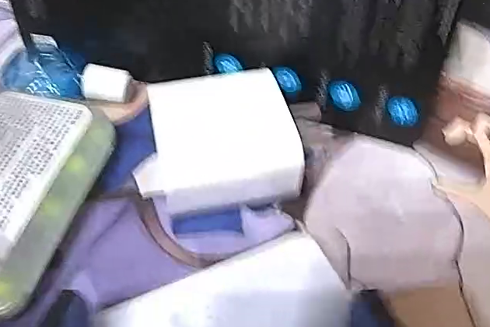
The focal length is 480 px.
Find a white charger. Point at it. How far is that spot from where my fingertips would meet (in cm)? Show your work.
Where the fingertips would meet: pixel (223, 313), depth ≈ 12.9 cm
White charger: pixel (225, 131), depth ≈ 14.1 cm
Forward = object depth - fingertip depth = 14.1 - 12.9 = 1.2 cm
Right of the fingertips ≈ 0.0 cm
Down from the fingertips ≈ -5.1 cm
Straight-line distance = √(forward² + right² + down²) = √(1.2² + 0.0² + (-5.1)²) = 5.2 cm
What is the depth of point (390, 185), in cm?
16.0
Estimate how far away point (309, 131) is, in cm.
17.6
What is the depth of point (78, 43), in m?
0.189
